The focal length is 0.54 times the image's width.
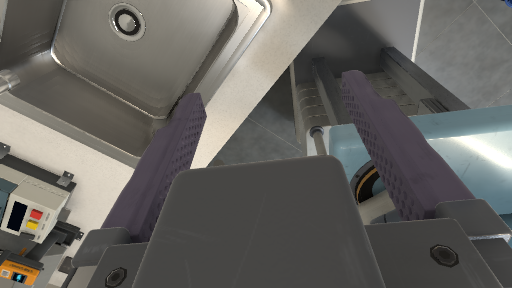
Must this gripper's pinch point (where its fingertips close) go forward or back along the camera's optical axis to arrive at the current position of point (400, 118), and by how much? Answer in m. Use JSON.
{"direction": "back", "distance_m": 0.056}

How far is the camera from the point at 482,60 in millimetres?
1475

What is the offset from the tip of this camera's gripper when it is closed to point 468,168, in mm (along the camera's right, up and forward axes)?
(270, -61, 204)

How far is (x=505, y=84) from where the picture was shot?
154.7cm

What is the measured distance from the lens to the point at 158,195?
0.328 feet

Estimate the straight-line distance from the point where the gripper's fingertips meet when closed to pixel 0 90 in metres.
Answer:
0.398

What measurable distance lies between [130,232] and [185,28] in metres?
0.713

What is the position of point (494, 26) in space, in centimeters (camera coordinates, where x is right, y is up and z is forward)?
(116.3, 57.3, 137.7)

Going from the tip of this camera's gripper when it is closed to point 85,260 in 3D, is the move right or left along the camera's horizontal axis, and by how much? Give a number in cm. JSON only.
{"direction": "left", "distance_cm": 5.5}

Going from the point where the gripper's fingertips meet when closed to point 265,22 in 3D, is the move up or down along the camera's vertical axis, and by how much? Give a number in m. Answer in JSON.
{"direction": "up", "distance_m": 0.202}

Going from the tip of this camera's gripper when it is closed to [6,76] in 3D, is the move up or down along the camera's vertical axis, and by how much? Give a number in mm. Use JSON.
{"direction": "up", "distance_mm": 62}

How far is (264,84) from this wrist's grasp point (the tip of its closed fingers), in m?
0.455

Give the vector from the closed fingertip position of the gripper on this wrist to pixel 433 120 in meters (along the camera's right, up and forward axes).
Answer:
(0.218, 0.001, 0.195)

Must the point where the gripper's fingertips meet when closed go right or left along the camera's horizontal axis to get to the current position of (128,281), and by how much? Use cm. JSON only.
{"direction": "left", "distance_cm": 3.6}

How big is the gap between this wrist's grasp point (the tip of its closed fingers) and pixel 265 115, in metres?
1.538

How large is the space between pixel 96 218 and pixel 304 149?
0.808 metres

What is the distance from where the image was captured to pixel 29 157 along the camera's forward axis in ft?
2.445

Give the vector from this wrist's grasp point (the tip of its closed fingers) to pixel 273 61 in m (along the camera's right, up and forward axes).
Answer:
(0.027, 0.141, 0.414)

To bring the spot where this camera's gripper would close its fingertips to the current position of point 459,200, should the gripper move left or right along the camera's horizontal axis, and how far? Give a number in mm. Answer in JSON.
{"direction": "right", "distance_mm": 45}

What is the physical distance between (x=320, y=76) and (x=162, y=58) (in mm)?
605
